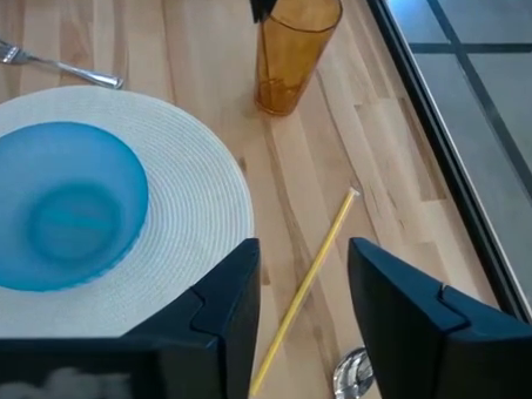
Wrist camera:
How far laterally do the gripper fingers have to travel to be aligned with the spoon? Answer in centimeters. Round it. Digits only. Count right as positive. +7
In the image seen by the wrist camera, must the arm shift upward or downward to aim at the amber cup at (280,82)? up
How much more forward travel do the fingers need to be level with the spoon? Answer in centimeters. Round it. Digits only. 21
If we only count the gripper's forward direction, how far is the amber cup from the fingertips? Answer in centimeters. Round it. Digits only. 36
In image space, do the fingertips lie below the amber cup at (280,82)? yes
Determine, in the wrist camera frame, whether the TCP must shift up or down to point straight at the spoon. down
